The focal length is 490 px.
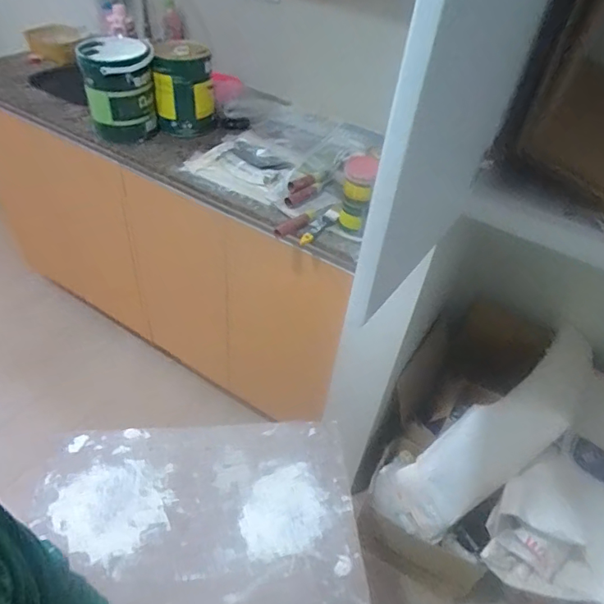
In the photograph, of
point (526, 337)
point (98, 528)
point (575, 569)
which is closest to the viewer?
point (98, 528)

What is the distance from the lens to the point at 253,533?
0.883 m

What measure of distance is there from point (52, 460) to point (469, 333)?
1201mm

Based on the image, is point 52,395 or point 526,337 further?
point 52,395

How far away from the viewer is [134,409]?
1888mm

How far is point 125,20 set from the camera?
111.1 cm

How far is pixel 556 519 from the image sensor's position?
1041 millimetres

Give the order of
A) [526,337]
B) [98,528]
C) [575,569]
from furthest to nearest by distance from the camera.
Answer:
[526,337], [575,569], [98,528]

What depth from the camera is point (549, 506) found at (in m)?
1.058

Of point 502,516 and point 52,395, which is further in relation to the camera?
point 52,395

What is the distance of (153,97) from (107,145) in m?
0.176

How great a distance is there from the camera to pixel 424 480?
1.239 m

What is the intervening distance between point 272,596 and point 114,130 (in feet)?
3.557

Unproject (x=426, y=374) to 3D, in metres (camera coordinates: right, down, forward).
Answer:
(0.424, 0.247, 1.653)

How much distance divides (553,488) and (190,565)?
2.596 feet

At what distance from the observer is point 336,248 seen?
1.040 m

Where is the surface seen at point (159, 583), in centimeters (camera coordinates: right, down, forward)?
(-23.5, 46.6, 80.2)

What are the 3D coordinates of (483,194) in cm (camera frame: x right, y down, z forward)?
(30.5, -18.0, 81.4)

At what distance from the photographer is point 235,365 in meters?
1.925

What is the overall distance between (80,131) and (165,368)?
0.989 metres

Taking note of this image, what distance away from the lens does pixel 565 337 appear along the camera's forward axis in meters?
1.395

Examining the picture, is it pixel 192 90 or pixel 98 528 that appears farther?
pixel 192 90

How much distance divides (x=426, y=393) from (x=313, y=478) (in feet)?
2.618
